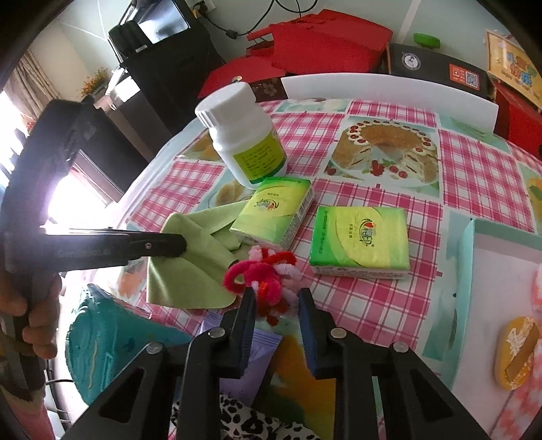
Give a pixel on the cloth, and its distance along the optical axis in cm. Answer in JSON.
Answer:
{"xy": [190, 267], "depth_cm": 15.6}

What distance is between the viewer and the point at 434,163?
0.495 ft

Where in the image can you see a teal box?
(474,288)

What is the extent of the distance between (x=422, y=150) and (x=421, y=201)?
0.238 ft

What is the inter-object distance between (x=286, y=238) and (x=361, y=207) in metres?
0.058

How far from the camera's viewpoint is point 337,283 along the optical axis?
0.440 feet

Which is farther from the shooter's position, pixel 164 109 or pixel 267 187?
pixel 164 109

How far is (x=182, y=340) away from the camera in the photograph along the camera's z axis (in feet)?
0.429

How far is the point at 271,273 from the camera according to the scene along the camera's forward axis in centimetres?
12.4

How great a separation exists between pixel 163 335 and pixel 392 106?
355 mm

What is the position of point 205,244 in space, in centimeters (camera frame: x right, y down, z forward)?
(-5.8, 0.5, 16.8)

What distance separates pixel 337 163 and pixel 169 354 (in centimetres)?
20.3

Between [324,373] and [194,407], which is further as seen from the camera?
[324,373]

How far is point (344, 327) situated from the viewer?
11.7cm

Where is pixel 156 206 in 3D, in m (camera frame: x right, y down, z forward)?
(-0.168, -0.045, 0.261)

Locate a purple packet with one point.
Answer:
(254, 353)

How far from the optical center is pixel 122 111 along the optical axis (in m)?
0.551

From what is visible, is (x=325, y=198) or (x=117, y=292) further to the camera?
(x=117, y=292)

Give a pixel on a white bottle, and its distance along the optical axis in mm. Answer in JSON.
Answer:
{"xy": [242, 135], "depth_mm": 153}

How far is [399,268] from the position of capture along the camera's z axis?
0.344ft

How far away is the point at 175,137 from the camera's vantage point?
1.274 ft
